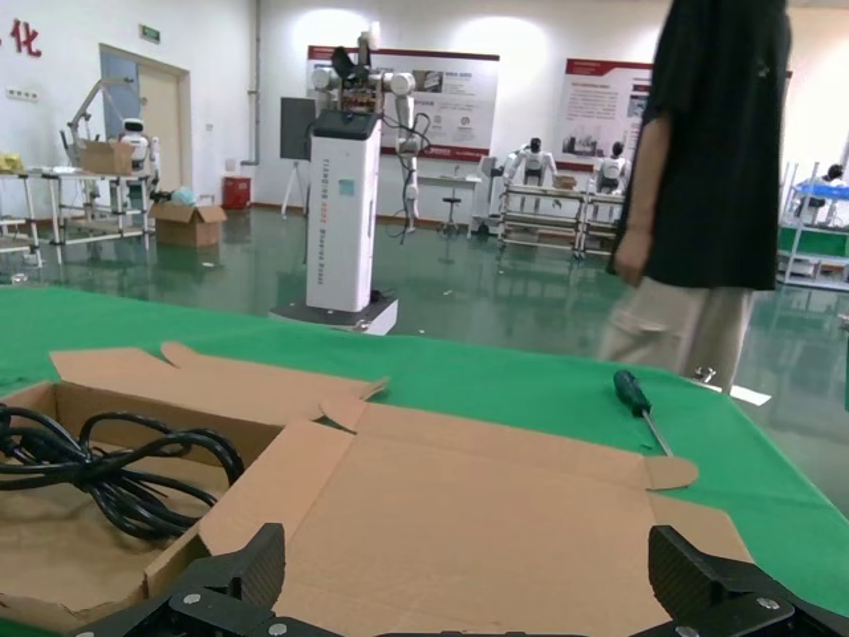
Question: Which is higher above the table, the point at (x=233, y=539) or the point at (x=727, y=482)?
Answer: The point at (x=233, y=539) is higher.

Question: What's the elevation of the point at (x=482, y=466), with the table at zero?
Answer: It's 5.8 cm up.

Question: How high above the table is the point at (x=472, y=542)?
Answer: Its height is 5.5 cm.

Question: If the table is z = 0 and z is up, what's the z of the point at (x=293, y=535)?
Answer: It's 6.2 cm up.

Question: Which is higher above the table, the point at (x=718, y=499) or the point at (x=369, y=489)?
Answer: It's the point at (x=369, y=489).

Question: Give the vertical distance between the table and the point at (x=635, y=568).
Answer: It's 5.1 cm up.

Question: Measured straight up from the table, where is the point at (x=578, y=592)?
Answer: Its height is 5.2 cm.

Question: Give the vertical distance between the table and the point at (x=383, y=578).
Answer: Its height is 5.7 cm.

